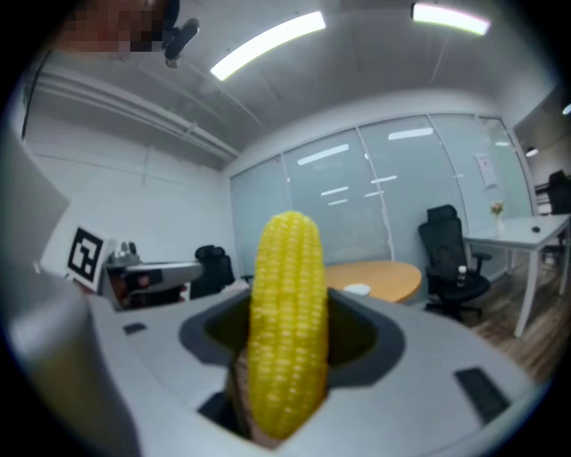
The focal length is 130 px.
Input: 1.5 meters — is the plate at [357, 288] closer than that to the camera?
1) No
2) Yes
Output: 2) Yes
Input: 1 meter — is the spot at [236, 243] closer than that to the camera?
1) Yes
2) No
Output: 2) No
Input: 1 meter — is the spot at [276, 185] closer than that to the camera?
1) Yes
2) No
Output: 2) No
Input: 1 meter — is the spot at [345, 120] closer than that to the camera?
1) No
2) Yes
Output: 1) No
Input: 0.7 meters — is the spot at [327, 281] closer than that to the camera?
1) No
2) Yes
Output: 1) No
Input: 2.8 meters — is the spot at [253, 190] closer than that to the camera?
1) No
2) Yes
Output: 2) Yes
